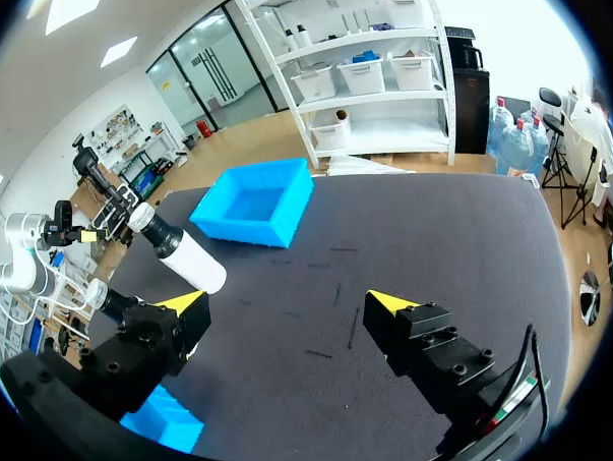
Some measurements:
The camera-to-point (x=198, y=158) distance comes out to 332 cm.
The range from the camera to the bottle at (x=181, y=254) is 28 cm.
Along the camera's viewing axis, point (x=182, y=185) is 282 cm out.
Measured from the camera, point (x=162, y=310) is 7 cm away.
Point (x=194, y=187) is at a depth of 259 cm.
